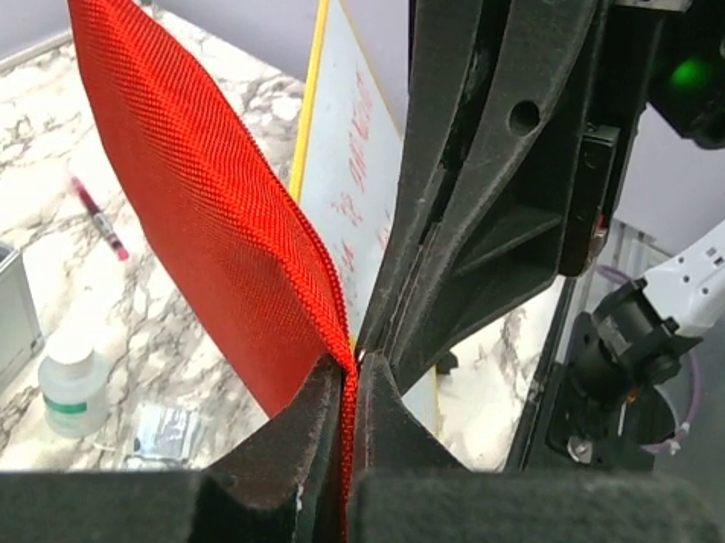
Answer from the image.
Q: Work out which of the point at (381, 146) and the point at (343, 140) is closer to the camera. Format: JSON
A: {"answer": "point at (343, 140)"}
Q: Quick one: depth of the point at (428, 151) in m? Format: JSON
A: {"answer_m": 0.170}
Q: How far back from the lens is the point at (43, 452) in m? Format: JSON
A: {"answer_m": 0.454}
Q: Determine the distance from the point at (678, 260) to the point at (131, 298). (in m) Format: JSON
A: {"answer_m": 0.498}
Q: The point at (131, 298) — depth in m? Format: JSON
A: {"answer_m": 0.563}
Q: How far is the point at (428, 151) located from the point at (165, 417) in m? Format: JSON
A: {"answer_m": 0.391}
